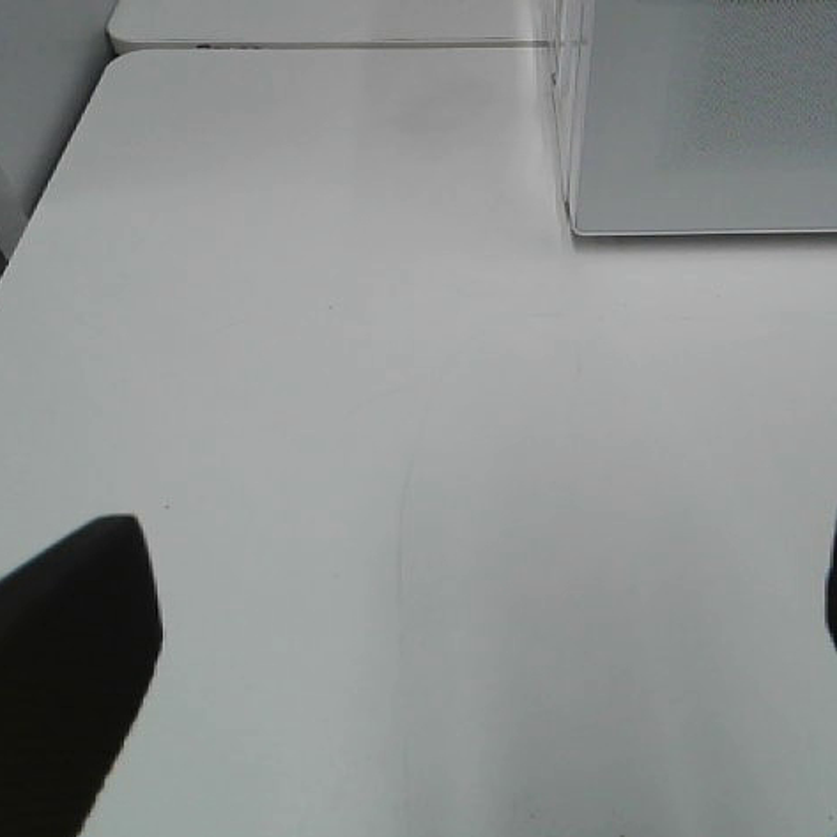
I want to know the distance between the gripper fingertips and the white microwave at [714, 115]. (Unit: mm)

404 millimeters

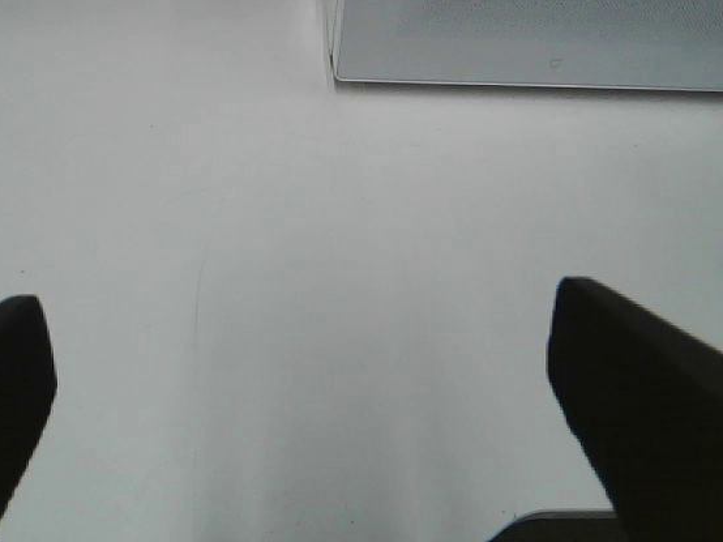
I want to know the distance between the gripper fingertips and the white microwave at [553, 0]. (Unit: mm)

427 millimeters

